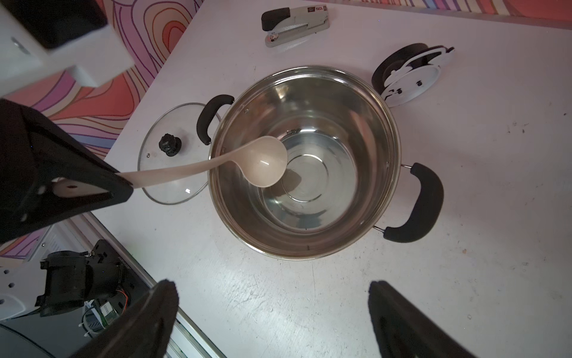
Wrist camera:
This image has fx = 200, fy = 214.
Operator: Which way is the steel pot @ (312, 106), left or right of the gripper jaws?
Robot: The answer is right.
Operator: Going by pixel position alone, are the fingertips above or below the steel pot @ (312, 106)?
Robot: The fingertips appear below the steel pot @ (312, 106) in the photo.
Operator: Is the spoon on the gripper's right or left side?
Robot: Left, that's it.
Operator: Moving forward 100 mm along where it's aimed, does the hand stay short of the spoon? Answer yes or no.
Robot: yes
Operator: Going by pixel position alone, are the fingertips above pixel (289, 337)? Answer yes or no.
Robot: Yes.
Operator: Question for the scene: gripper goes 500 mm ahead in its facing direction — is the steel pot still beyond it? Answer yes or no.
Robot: no
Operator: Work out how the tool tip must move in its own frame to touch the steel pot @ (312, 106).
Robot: You'd move 61 mm right, 37 mm up and 302 mm forward.
